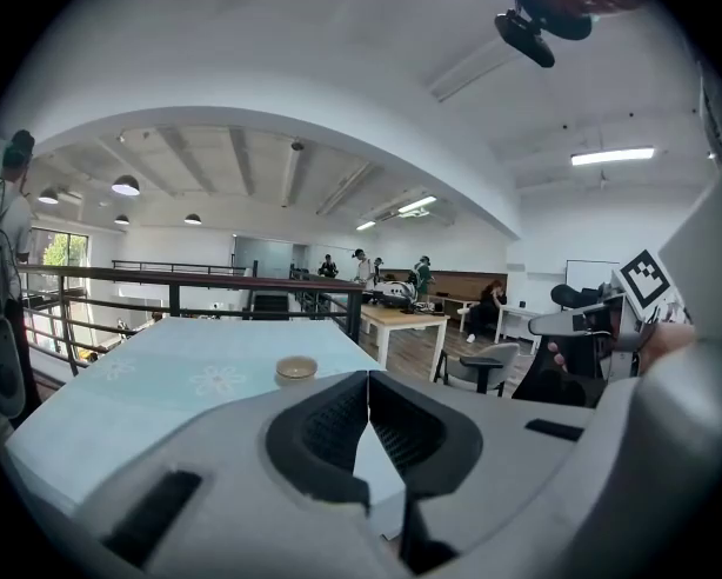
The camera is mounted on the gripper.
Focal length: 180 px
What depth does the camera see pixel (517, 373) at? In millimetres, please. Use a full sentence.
In camera coordinates, pixel (517, 373) has a depth of 1815 millimetres.
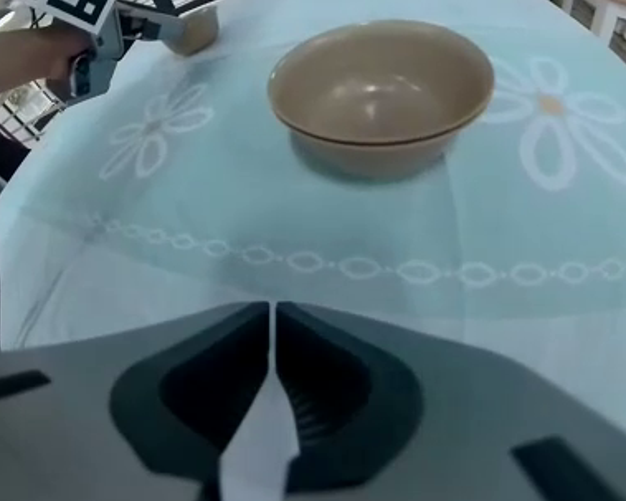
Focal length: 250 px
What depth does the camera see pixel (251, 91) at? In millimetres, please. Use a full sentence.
In camera coordinates, pixel (251, 91) has a depth of 202 millimetres.
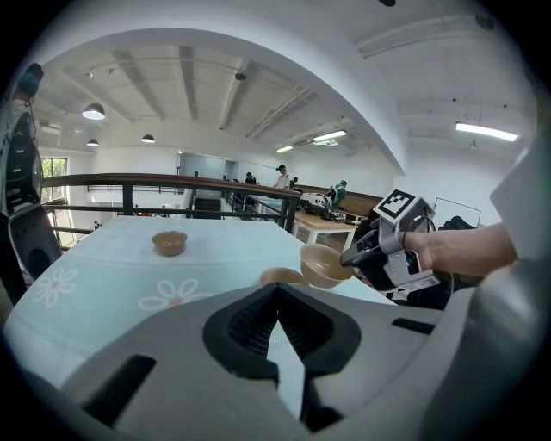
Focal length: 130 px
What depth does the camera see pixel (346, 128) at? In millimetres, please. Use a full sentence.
In camera coordinates, pixel (346, 128) has a depth of 3023 millimetres.
